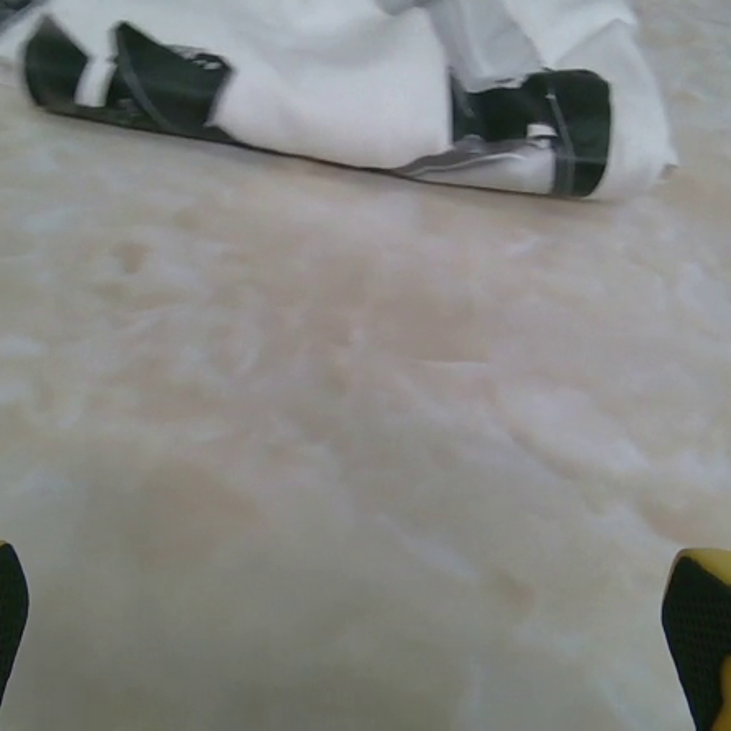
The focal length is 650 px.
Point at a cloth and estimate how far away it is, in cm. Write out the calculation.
Pixel: (482, 64)
Opposite edges: (22, 70), (651, 70)
Size in pixels = 651 - 22 = 629 px
Real size ≈ 22.4 cm
Distance = focal length * real size / size in pixels = 650 * 22.4 / 629 = 23.1 cm
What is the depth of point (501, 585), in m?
0.157
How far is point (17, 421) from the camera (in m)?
0.166
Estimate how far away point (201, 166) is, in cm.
23.4
